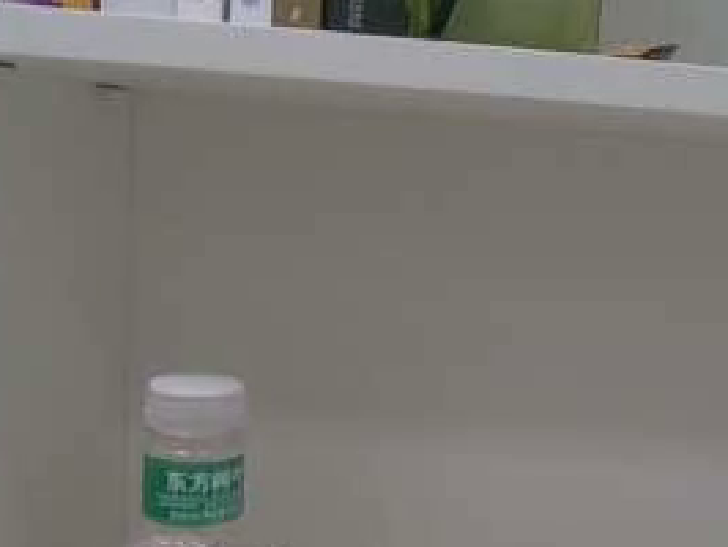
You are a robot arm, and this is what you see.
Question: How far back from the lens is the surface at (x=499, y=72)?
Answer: It's 40.6 centimetres away.

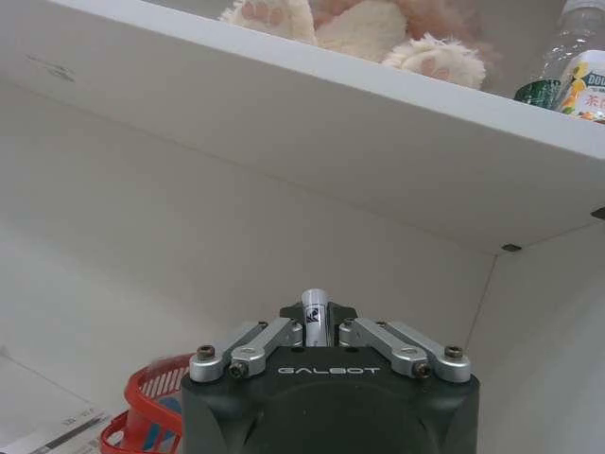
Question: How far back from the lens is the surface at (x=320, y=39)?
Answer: It's 33.5 centimetres away.

